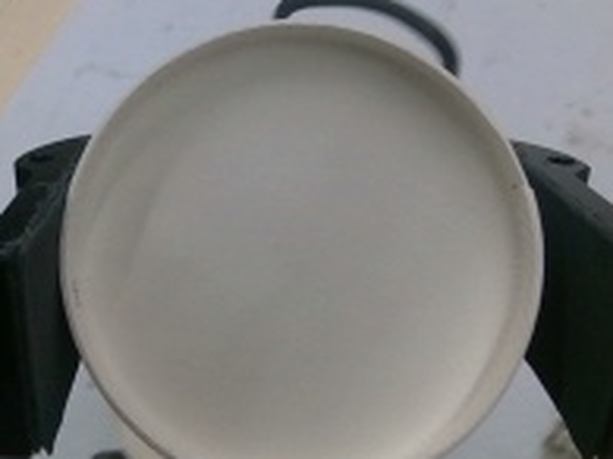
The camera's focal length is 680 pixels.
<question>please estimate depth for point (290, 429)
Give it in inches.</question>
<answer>3.3</answer>
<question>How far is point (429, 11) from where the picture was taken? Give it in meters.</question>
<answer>0.384</answer>
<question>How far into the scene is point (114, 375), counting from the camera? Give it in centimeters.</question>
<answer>8.2</answer>
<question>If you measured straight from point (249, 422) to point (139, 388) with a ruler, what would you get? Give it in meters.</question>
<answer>0.014</answer>
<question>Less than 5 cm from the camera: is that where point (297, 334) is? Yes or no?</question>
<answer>no</answer>
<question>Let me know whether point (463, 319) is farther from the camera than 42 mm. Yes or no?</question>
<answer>yes</answer>
